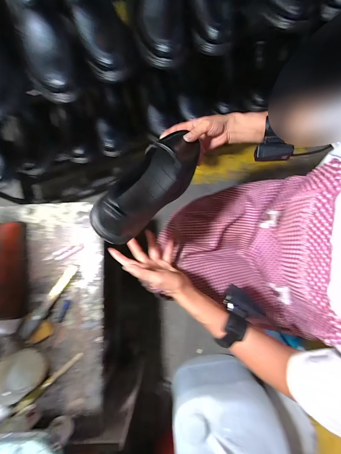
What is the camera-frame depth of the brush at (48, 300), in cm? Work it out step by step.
Edges: (78, 265), (21, 338)
True span across the line of sight ≈ 23.0 cm
Span in the image = √((78 − 21)² + (338 − 265)²) = 93 px
Focal length ≈ 200 px
Depth = focal length × true span / span in the image = 200 × 23.0 / 93 = 49.5 cm
